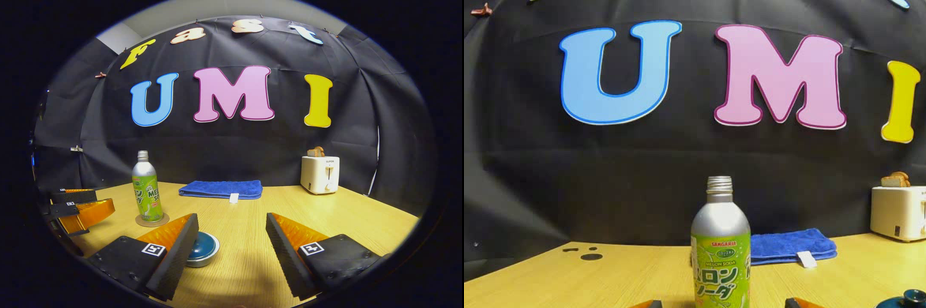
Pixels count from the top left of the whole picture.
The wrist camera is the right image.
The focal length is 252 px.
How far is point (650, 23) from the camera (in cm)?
51.7
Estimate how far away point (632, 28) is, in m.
0.52
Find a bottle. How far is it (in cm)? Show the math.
Pixel: (720, 261)
Edge pixels: (690, 257), (750, 259)
Apparent span = √((750 − 690)² + (259 − 257)²) = 60 px
True span ≈ 6.3 cm
Distance from the camera = focal length × true span ÷ apparent span = 252 × 6.3 ÷ 60 = 26.5 cm
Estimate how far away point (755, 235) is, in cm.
67.7
